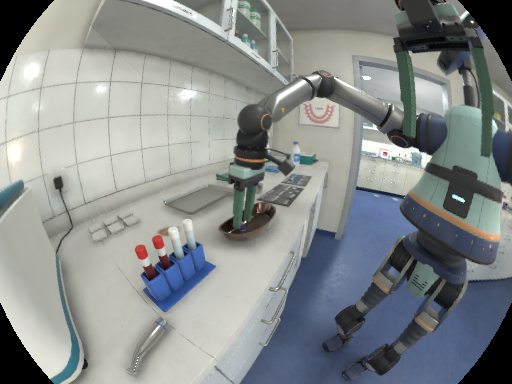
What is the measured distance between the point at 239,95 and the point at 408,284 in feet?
4.893

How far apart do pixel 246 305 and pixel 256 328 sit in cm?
29.8

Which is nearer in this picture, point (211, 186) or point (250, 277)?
point (250, 277)

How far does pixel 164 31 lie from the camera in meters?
0.331

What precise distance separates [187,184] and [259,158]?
2.036ft

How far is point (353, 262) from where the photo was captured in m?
1.423

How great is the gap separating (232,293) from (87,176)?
63.8cm

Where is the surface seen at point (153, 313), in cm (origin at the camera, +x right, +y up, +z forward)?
(-16.2, -19.2, 18.0)

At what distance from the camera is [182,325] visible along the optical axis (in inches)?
6.84

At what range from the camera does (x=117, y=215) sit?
44.1 cm

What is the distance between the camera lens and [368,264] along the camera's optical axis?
4.452ft

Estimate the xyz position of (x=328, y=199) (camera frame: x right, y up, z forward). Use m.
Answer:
(0.816, -0.084, 1.771)

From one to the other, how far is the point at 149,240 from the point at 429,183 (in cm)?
73.3

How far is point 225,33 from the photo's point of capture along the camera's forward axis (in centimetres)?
45.1

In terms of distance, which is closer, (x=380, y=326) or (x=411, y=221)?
(x=411, y=221)

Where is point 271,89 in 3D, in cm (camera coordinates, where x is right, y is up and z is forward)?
(13.5, 89.1, 127.0)

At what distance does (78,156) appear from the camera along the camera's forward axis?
34.3 cm

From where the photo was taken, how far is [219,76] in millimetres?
902

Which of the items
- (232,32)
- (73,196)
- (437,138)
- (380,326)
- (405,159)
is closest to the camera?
(437,138)

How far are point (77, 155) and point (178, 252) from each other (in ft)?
1.830

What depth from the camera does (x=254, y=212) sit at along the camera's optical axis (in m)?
0.517

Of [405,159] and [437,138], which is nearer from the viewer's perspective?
[437,138]

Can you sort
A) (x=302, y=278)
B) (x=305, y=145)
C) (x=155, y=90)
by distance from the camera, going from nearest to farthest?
(x=155, y=90) < (x=302, y=278) < (x=305, y=145)
